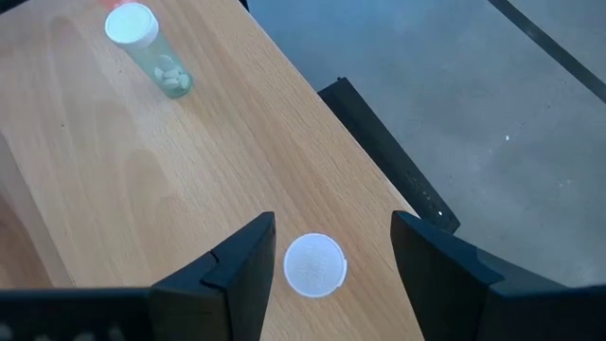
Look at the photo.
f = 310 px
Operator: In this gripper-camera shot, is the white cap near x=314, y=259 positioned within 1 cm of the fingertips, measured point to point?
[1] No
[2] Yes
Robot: 1
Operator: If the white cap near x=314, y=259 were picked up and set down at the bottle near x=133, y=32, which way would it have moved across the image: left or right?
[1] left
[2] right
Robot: 1
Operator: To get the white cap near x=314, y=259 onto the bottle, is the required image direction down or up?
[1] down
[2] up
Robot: 2
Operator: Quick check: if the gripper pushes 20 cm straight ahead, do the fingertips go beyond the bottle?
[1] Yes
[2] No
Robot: 1
